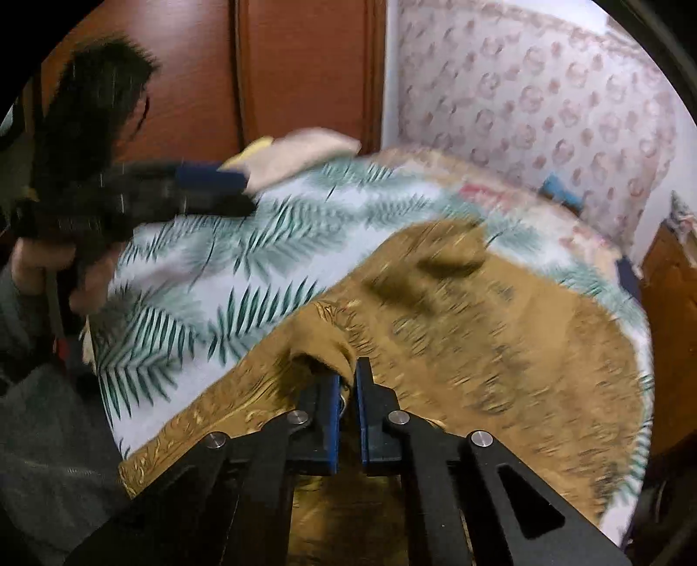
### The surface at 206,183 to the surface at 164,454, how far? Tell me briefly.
Approximately 5.1 inches.

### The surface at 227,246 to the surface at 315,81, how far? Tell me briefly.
Approximately 39.0 inches.

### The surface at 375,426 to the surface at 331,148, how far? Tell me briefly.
Approximately 15.9 inches.

